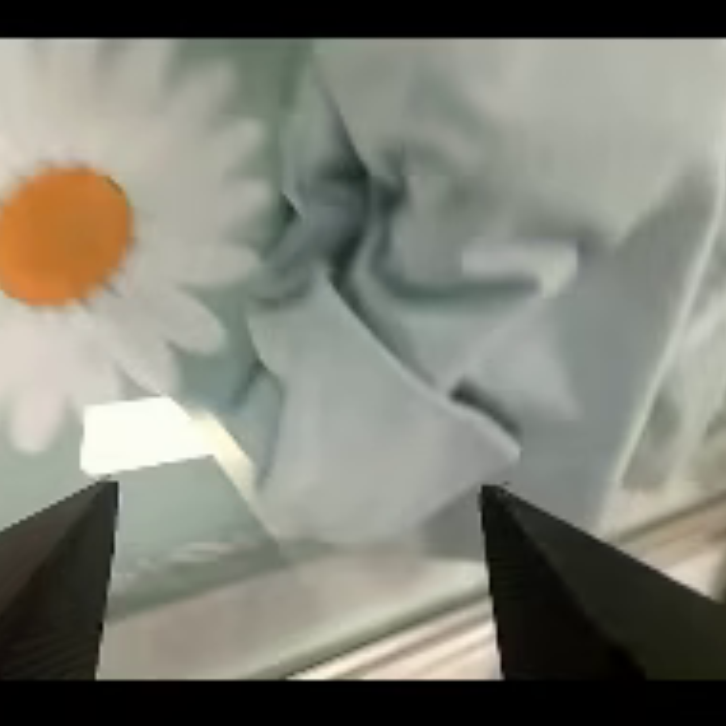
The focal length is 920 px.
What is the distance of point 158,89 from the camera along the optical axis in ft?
0.78

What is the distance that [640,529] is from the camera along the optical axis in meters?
0.49

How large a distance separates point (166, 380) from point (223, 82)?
0.09m

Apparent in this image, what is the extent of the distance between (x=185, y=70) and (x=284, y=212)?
0.05m

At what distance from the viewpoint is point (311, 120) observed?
0.881 ft

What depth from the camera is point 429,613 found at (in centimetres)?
39.7

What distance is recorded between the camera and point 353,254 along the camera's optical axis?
0.30 meters

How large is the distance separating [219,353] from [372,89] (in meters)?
0.09

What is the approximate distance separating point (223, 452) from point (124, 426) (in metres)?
0.04

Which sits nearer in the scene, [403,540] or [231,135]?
[231,135]

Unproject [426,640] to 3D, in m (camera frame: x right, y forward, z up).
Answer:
(0.027, 0.402, -0.121)

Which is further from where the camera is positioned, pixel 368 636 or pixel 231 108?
pixel 368 636

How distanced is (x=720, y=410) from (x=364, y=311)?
0.891 feet

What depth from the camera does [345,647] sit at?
0.37 metres

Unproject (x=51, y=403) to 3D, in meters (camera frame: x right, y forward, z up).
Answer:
(-0.085, 0.247, -0.011)

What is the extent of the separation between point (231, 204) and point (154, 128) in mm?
33

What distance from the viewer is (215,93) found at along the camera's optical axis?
248 mm

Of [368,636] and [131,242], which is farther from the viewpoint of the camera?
[368,636]

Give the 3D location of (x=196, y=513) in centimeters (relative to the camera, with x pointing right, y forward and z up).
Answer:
(-5.4, 29.5, -4.9)

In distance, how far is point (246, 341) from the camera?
283mm

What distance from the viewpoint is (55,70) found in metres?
0.22
